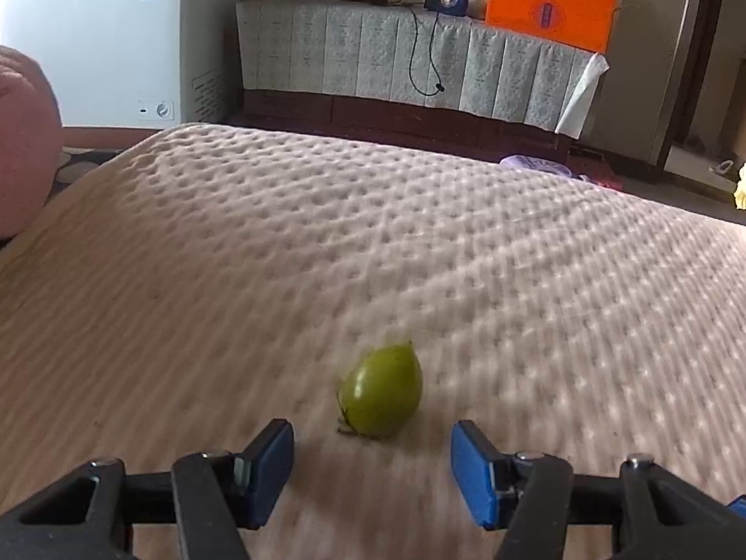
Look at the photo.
Comparing how far the small green fruit at <378, 389> and the covered sideboard at <416, 60> are from the camera, the nearer is the small green fruit.
The width of the small green fruit at <378, 389> is 0.03 m.
The estimated depth of the white freezer at <107, 22> from the camera is 1.25 m.
